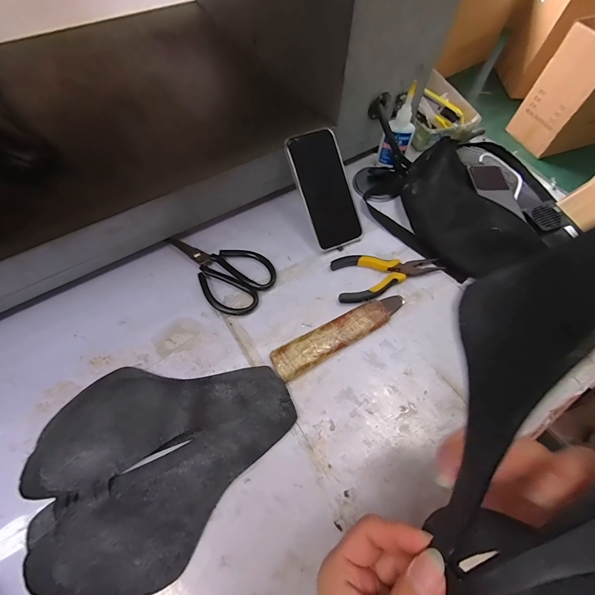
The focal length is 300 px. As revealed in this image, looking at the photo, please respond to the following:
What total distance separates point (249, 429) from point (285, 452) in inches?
1.83

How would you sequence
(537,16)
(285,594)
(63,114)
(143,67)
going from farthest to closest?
(537,16) > (143,67) > (63,114) > (285,594)

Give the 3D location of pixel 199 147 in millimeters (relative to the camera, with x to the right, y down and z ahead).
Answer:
(-140, -214, 428)

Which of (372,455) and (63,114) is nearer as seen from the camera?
(372,455)

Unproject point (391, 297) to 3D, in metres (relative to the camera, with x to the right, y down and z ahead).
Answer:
(0.126, 0.000, 0.404)

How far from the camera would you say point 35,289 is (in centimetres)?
37.5

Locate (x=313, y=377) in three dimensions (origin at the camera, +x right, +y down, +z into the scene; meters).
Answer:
(0.020, 0.097, 0.364)

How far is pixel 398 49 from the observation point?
40.9cm

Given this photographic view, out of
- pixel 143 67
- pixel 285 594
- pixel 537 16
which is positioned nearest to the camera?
pixel 285 594

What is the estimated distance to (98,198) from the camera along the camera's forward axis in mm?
389

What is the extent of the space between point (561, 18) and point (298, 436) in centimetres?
245.1

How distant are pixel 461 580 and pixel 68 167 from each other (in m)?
0.570

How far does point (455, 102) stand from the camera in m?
0.556

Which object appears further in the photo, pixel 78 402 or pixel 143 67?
pixel 143 67

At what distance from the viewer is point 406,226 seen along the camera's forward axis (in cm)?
47.5

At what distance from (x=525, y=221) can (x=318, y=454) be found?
41.0 centimetres

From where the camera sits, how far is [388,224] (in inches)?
18.70

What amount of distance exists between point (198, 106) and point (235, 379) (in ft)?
1.367

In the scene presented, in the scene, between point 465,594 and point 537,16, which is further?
point 537,16

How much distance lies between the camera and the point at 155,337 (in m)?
0.386

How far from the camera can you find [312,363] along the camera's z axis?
0.357 meters

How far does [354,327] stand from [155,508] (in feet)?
0.922

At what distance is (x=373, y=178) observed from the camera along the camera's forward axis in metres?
0.518
